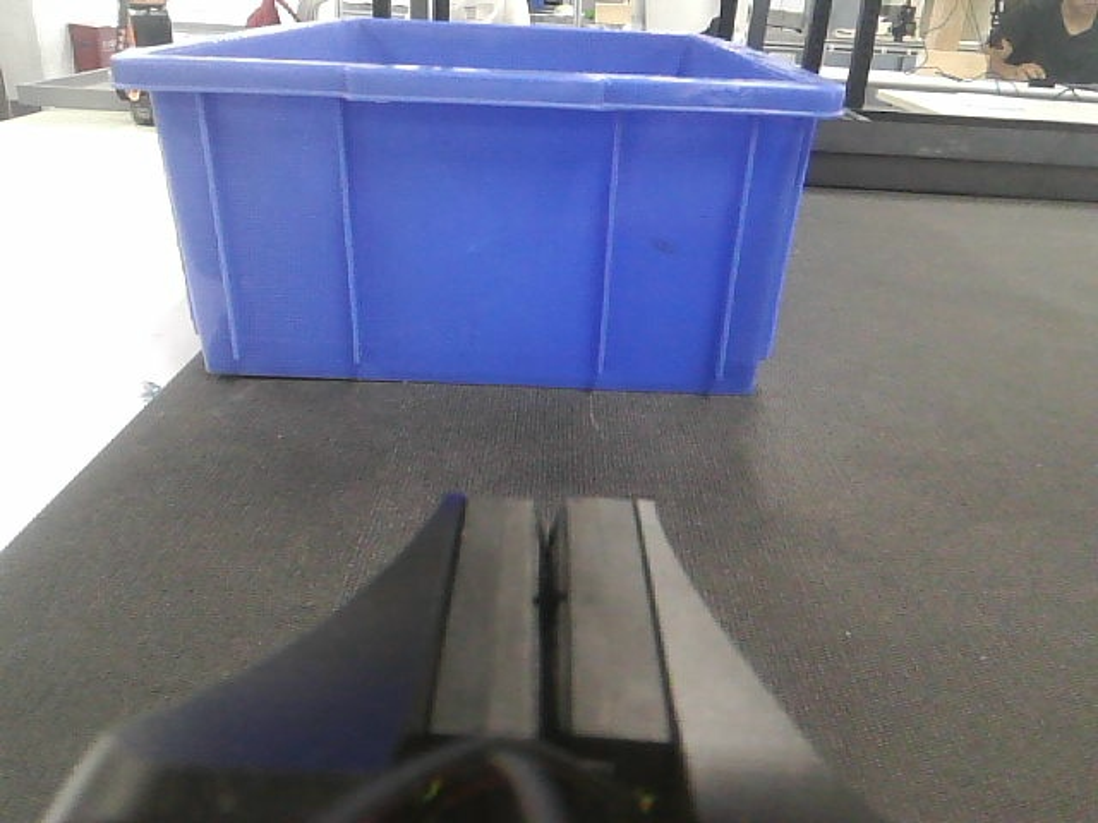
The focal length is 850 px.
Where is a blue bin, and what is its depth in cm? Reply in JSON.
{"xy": [482, 225], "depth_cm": 43.7}
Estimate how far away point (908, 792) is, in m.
0.249
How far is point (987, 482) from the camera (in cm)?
41.1
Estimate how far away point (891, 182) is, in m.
1.006
